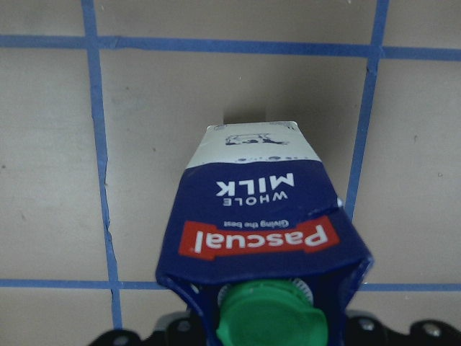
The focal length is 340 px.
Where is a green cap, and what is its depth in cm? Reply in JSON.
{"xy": [264, 313], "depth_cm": 10.6}
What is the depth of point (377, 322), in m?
0.111
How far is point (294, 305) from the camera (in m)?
0.106
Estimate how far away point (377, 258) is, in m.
0.352
